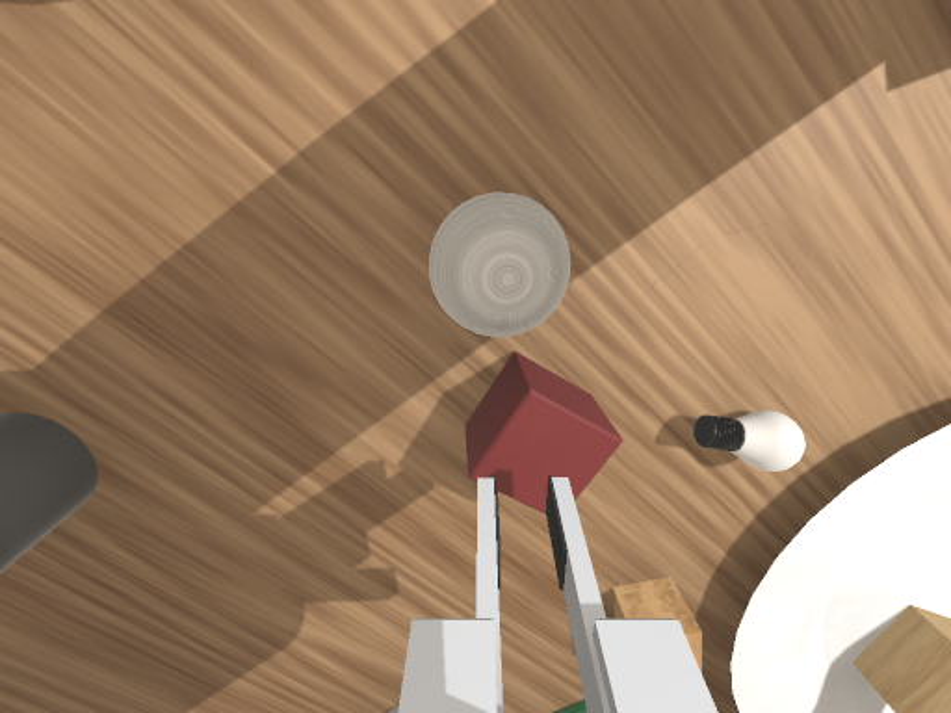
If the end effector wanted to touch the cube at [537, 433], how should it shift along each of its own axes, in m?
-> Right 0.005 m / up 0.010 m / forward 0.015 m
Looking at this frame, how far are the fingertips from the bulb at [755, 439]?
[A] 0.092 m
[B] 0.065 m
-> [A] 0.092 m
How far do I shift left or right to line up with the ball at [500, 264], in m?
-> Left 0.007 m
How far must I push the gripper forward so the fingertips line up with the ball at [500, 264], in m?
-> 0.012 m
